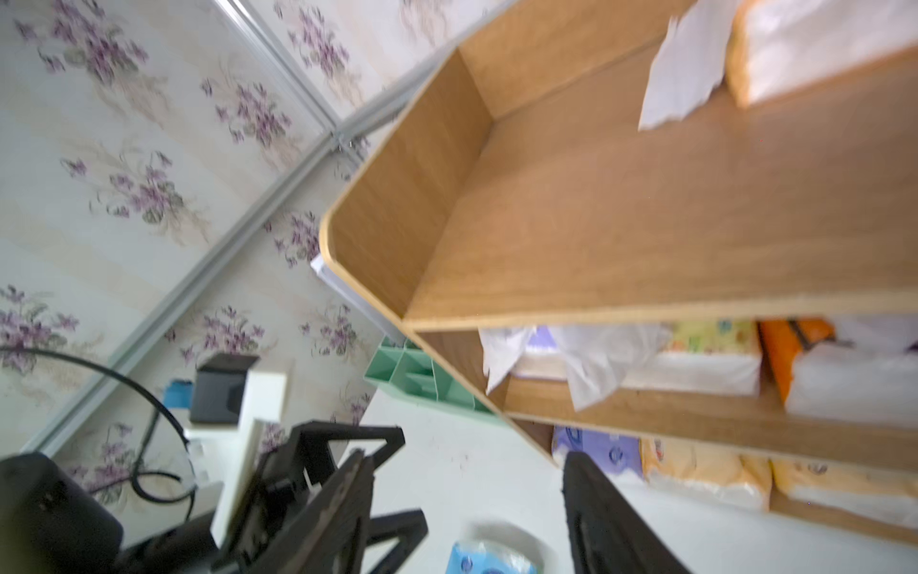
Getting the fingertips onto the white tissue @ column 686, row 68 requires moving 0.140 m to the right, 0.112 m up and 0.175 m forward.
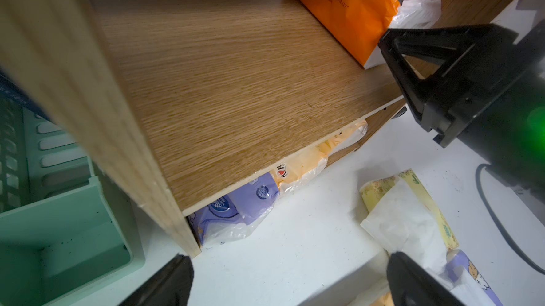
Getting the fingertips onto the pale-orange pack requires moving 0.067 m to the right, 0.114 m up and 0.173 m forward.
